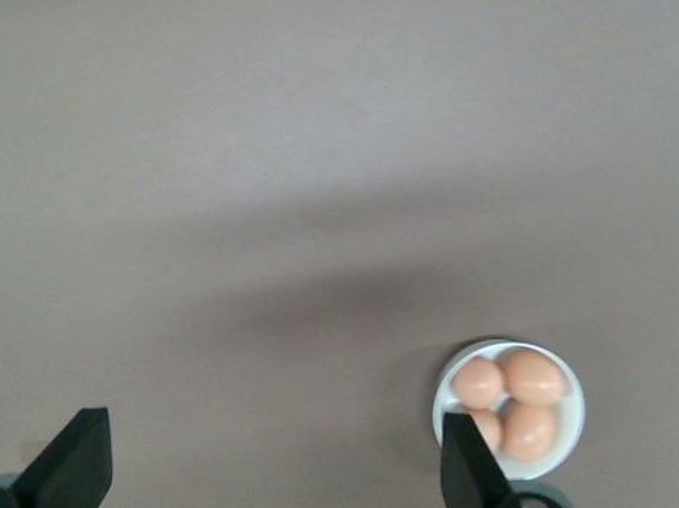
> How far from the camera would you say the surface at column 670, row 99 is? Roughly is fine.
~48 centimeters
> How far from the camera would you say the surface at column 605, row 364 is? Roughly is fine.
~51 centimeters
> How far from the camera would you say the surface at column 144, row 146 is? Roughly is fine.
~47 centimeters
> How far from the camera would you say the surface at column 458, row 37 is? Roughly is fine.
~46 centimeters
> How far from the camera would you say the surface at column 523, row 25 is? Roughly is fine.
~46 centimeters
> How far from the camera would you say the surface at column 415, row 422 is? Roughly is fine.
~52 centimeters
